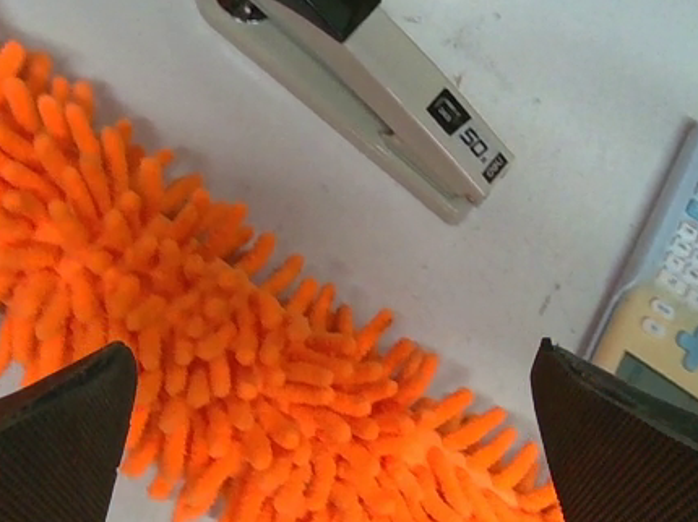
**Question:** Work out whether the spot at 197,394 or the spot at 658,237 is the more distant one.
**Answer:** The spot at 658,237

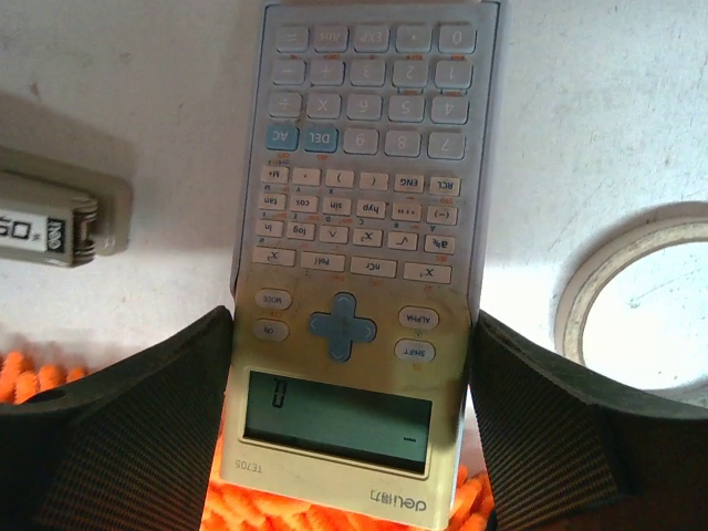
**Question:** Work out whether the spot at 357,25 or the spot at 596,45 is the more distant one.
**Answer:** The spot at 596,45

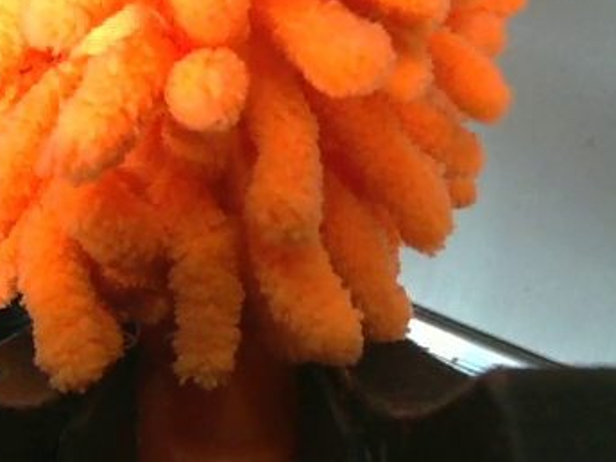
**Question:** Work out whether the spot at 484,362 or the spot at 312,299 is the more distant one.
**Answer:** The spot at 484,362

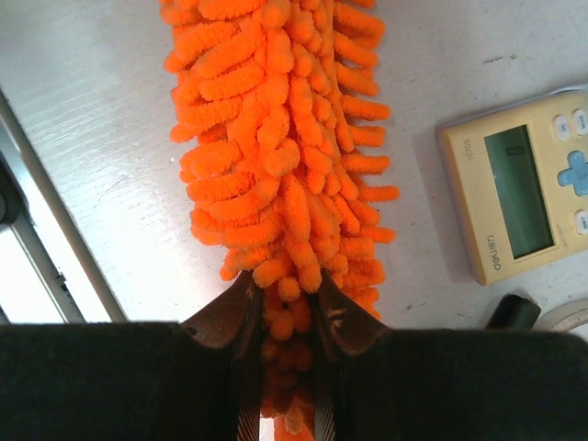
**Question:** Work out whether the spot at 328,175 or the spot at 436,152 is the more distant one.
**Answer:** The spot at 436,152

